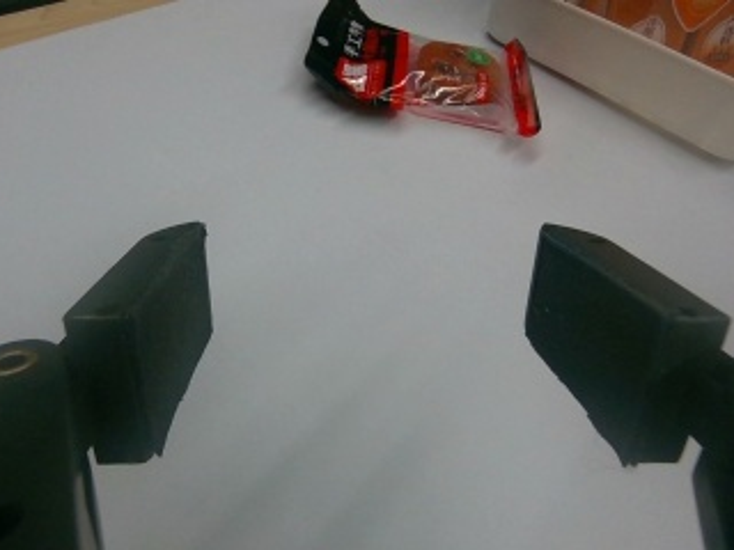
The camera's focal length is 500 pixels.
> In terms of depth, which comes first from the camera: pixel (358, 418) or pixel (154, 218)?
pixel (358, 418)
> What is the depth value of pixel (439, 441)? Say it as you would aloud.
one hundred ninety-five millimetres
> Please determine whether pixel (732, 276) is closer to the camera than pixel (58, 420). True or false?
false
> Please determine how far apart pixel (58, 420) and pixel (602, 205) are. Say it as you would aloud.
three hundred nine millimetres
